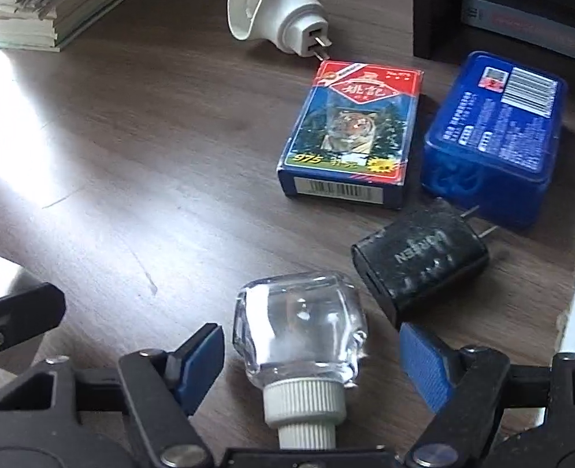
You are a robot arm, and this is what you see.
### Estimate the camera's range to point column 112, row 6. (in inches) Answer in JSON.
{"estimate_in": 15.9}

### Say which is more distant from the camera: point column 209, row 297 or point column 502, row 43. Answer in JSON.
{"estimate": "point column 502, row 43"}

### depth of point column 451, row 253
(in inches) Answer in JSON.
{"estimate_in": 6.1}

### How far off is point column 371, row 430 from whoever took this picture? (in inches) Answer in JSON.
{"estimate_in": 5.6}

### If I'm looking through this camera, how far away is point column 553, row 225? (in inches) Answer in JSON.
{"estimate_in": 6.8}

